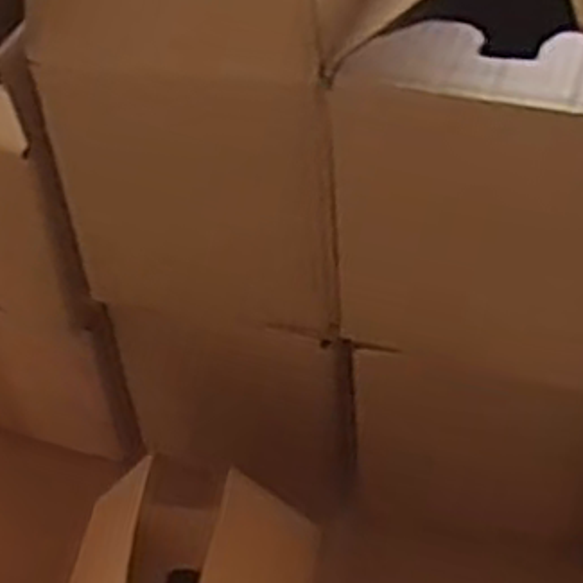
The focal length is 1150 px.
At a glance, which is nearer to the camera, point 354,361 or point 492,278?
point 492,278

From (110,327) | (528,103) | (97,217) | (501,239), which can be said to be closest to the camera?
(528,103)

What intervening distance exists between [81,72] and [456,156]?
168 millimetres

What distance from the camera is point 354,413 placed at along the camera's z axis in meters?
0.594

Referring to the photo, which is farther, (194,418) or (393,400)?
(194,418)

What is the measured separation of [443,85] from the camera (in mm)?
458

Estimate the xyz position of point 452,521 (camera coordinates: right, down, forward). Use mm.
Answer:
(80, 114, 587)

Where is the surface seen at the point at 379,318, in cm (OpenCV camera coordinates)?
(4.2, 1.3, 55.3)

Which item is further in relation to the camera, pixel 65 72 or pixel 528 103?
pixel 65 72

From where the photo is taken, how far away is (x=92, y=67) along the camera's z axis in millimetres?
501

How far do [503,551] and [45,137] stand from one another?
299 mm

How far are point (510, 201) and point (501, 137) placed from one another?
3.1cm

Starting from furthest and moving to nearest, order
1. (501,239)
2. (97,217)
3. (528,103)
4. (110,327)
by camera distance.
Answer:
(110,327)
(97,217)
(501,239)
(528,103)

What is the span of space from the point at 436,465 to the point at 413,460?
0.041ft

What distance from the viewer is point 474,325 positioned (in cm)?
52.9

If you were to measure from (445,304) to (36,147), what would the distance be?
20.2 cm

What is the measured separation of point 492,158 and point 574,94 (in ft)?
0.139

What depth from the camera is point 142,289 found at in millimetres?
598

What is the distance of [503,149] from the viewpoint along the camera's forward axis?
1.519 feet

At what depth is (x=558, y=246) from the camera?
48.0 centimetres

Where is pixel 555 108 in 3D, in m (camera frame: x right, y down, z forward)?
(0.100, -0.070, 0.443)

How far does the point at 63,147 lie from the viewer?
52.9cm

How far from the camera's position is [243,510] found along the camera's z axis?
498 millimetres
